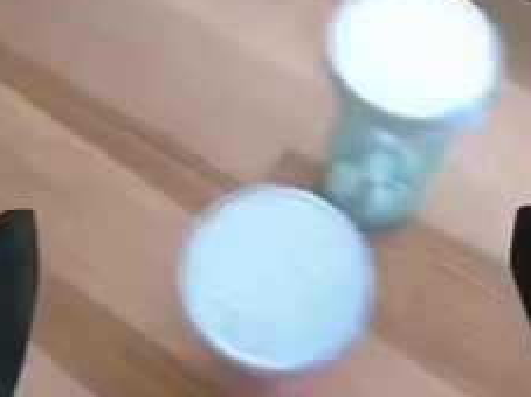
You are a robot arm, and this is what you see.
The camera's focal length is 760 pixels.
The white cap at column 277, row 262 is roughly 27 mm across.
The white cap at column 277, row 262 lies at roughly 107 mm from the camera.
